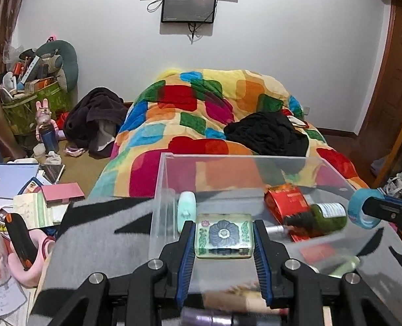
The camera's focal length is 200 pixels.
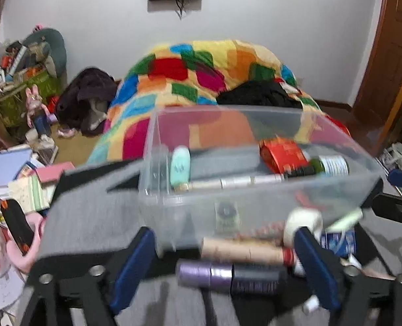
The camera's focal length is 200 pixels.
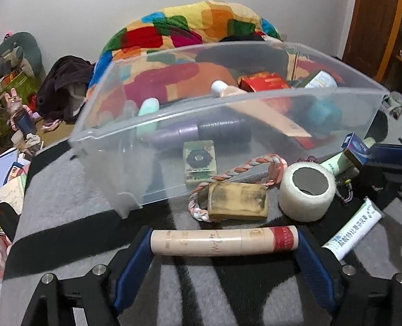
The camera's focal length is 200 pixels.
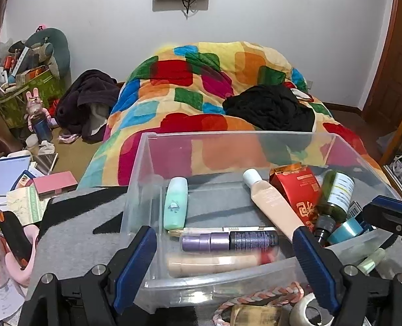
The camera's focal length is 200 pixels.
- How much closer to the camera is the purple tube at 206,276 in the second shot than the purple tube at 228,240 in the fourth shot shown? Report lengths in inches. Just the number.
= 1.0
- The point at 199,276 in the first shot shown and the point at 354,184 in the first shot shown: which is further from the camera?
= point at 354,184 in the first shot shown
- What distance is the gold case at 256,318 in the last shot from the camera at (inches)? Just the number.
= 4.5
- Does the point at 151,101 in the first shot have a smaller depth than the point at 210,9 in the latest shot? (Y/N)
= Y
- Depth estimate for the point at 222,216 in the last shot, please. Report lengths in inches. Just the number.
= 8.5
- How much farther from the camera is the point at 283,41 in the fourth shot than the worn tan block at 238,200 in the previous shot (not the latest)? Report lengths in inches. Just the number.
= 50.7
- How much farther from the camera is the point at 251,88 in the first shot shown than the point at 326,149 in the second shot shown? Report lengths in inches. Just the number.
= 22.5
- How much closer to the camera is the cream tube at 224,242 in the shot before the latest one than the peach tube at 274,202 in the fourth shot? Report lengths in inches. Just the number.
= 4.1
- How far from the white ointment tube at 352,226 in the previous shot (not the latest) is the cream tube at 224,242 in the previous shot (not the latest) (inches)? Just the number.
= 3.4
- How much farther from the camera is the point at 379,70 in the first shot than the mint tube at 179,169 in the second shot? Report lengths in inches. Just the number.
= 45.7
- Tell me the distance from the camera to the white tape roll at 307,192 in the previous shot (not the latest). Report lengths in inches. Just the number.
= 4.5
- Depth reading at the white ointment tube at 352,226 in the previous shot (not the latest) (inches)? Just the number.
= 3.9
